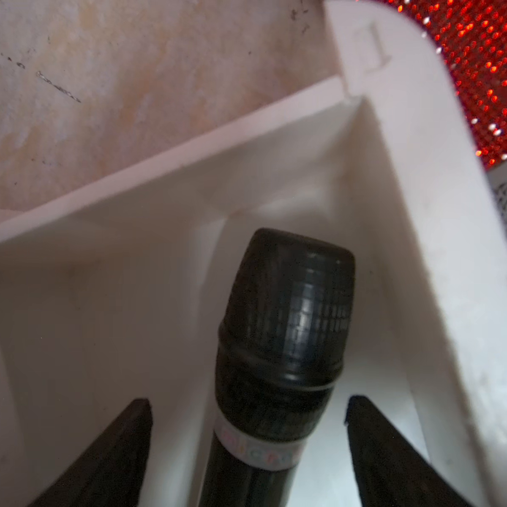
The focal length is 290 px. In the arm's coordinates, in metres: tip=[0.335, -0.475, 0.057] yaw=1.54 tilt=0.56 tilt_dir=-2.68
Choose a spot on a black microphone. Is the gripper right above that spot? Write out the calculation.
Black microphone: at (282, 324)
Going straight down, the gripper lands at: (248, 411)
Error right in the picture ≈ 0.013 m
Error up in the picture ≈ 0.029 m
Picture right, in the arm's axes = (cos(yaw), sin(yaw)) = (cos(1.54), sin(1.54)) = (0.031, 1.000)
Picture up, in the arm's axes = (-sin(yaw), cos(yaw)) = (-1.000, 0.031)
Move = error right · picture right + error up · picture up = 0.013 · (0.031, 1.000) + 0.029 · (-1.000, 0.031) = (-0.029, 0.014) m
Goal = tip + move = (0.335, -0.475) + (-0.029, 0.014) = (0.306, -0.461) m
Distance to move = √((-0.029)² + 0.014²) = 0.032 m
Lined up (within 0.02 m)? 0.032 ≥ 0.02, so no
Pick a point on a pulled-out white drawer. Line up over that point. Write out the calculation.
Pulled-out white drawer: at (422, 219)
Going straight down, the gripper lands at: (248, 411)
Error right in the picture ≈ 0.044 m
Error up in the picture ≈ 0.055 m
Picture right, in the arm's axes = (cos(yaw), sin(yaw)) = (cos(1.54), sin(1.54)) = (0.031, 1.000)
Picture up, in the arm's axes = (-sin(yaw), cos(yaw)) = (-1.000, 0.031)
Move = error right · picture right + error up · picture up = 0.044 · (0.031, 1.000) + 0.055 · (-1.000, 0.031) = (-0.054, 0.046) m
Goal = tip + move = (0.335, -0.475) + (-0.054, 0.046) = (0.281, -0.429) m
Distance to move = √((-0.054)² + 0.046²) = 0.071 m
Lined up already (within 0.02 m)? 0.071 ≥ 0.02, so no
